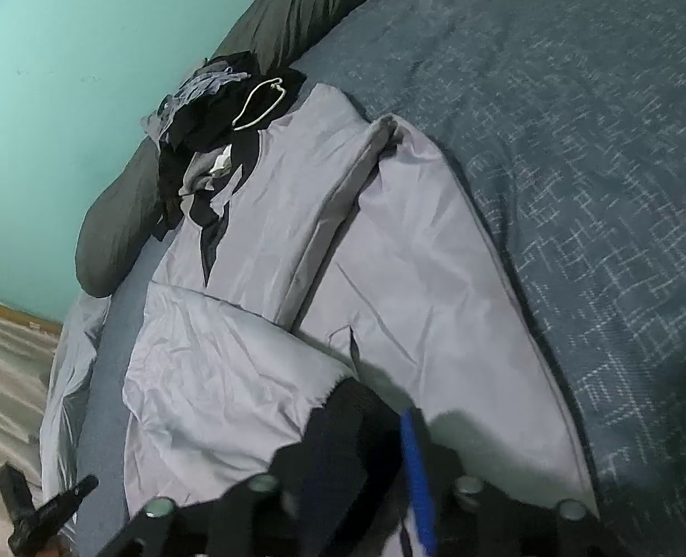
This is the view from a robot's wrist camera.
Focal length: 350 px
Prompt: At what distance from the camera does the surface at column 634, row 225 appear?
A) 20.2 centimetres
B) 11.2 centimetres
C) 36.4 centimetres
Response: B)

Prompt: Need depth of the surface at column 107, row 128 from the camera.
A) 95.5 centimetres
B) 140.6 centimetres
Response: A)

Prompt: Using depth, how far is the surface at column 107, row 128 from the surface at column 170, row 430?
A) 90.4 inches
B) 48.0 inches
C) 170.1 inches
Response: B)

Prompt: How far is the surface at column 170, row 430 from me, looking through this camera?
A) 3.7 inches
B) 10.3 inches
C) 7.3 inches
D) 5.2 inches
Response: B)

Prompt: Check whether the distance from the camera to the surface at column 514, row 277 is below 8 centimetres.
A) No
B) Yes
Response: A)

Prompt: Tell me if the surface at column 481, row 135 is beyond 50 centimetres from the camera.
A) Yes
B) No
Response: B)

